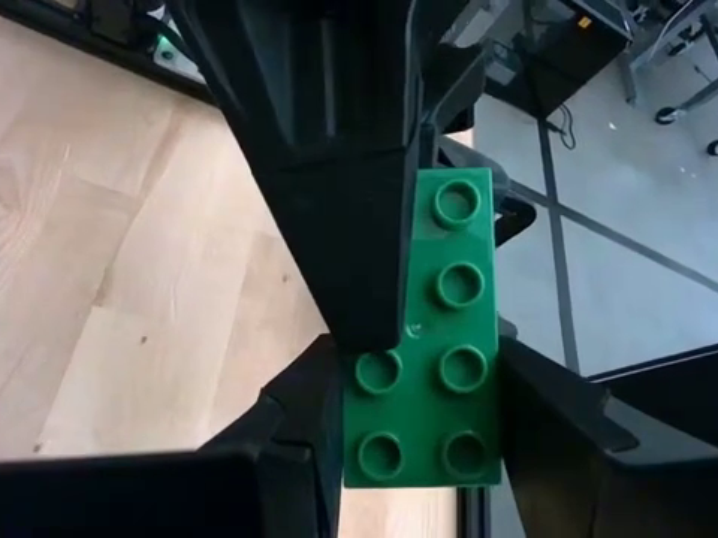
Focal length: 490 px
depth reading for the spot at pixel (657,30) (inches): 123.1
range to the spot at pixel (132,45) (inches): 16.1
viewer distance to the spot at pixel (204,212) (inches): 15.8
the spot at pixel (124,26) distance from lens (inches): 15.5
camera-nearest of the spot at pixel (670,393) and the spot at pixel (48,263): spot at pixel (48,263)
